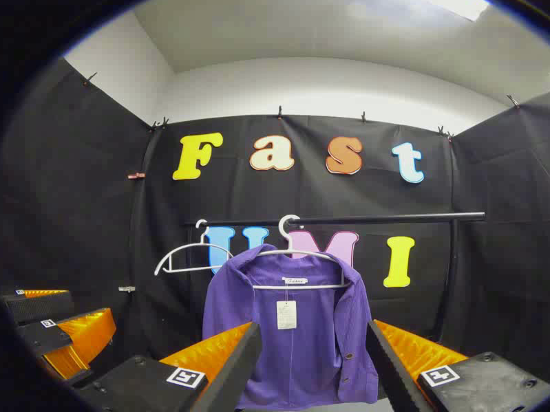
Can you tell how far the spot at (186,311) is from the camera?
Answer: 100.8 cm.
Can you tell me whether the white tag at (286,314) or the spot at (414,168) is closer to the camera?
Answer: The white tag at (286,314).
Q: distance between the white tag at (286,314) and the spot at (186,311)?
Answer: 81.3 cm.
